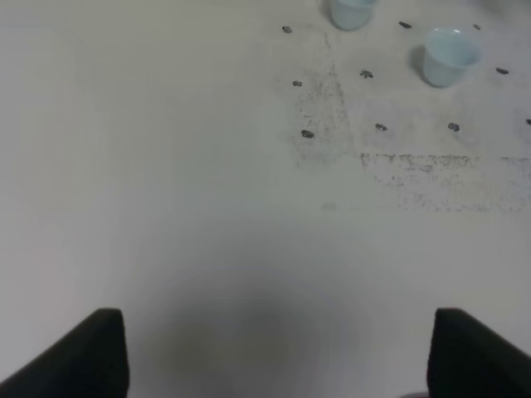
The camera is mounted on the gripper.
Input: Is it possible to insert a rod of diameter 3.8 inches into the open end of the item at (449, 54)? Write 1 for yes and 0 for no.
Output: 0
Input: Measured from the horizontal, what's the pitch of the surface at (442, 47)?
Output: 48 deg
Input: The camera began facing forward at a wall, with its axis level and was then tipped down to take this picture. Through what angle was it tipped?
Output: 56 deg
